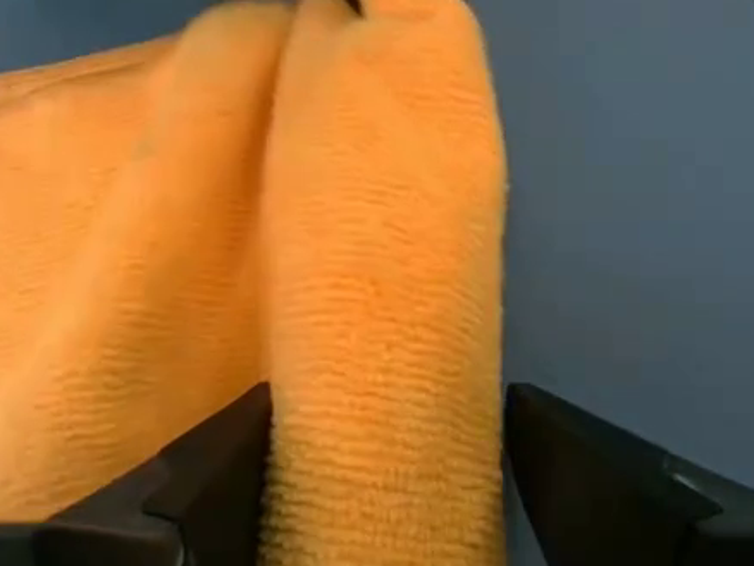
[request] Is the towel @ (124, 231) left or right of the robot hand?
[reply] left
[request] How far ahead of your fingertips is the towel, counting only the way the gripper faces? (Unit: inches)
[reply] about 0.7 inches
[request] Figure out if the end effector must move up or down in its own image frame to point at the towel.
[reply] up
